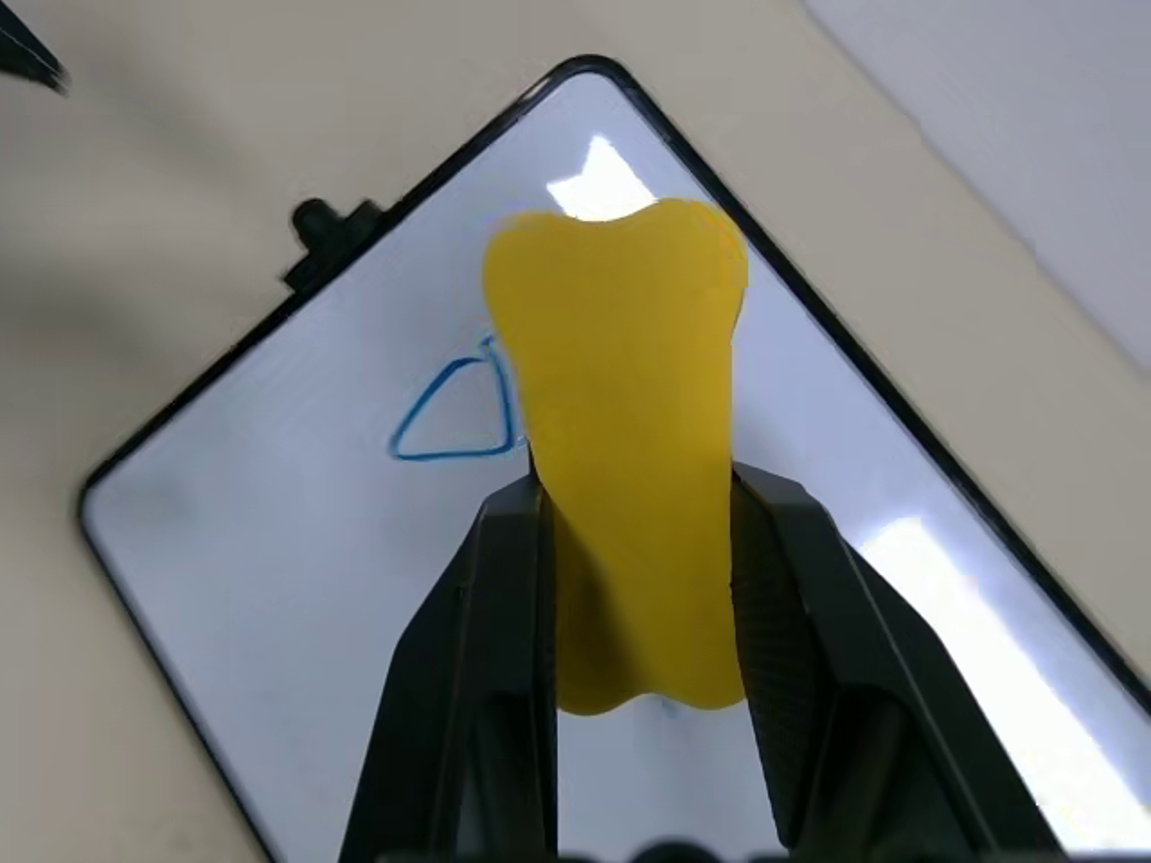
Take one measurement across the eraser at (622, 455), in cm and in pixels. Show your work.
Actual size: about 6.4 cm
Edges: (613, 220), (633, 696)
Size in the image = sqrt((633 - 613)^2 + (696 - 220)^2) = 476 px
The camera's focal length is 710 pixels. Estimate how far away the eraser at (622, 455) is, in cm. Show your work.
Depth = focal length * actual size / size in the image = 710 * 6.4 / 476 = 9.5 cm
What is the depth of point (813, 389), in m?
0.183
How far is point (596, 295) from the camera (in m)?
0.093
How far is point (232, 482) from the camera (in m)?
0.206
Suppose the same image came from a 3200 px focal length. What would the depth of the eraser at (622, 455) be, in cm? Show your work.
Depth = focal length * actual size / size in the image = 3200 * 6.4 / 476 = 43.0 cm
